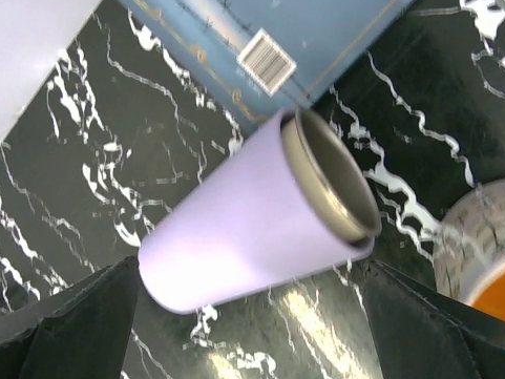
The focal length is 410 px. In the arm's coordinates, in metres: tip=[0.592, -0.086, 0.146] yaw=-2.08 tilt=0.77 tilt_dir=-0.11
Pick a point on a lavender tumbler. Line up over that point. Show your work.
Lavender tumbler: at (249, 217)
Spot straight below the gripper: (286, 240)
Error right in the image ≈ -0.019 m
Error up in the image ≈ 0.010 m
Image right, in the arm's axes = (cos(yaw), sin(yaw)) = (cos(-2.08), sin(-2.08)) = (-0.487, -0.873)
Image up, in the arm's axes = (-sin(yaw), cos(yaw)) = (0.873, -0.487)
Move = error right * image right + error up * image up = -0.019 * (-0.487, -0.873) + 0.010 * (0.873, -0.487) = (0.018, 0.012) m
Goal = tip + move = (0.592, -0.086) + (0.018, 0.012) = (0.610, -0.074) m
Distance to move = sqrt(0.018^2 + 0.012^2) = 0.022 m
Lined up before the move (within 0.02 m)? 0.022 >= 0.02, so no
